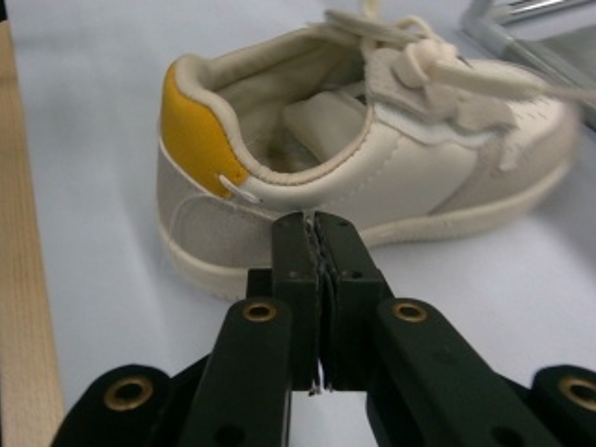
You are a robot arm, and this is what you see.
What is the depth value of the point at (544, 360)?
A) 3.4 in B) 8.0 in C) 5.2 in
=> C
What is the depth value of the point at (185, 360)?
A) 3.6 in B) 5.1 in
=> B
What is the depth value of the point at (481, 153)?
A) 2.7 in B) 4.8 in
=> B
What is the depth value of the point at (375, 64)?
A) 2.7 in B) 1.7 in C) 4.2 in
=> C
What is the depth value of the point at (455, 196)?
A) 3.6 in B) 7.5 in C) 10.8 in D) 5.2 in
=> D
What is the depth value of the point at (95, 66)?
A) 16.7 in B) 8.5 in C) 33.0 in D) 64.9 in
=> B
